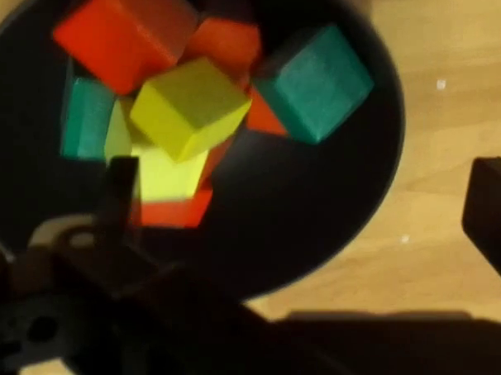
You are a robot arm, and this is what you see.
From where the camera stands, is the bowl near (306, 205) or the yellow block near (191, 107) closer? The yellow block
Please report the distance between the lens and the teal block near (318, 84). 23 cm
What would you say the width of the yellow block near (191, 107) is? 4 cm
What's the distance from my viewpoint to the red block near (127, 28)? 22 cm
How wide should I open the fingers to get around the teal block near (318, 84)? 4 cm
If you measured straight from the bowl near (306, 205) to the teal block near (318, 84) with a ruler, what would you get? 7 cm
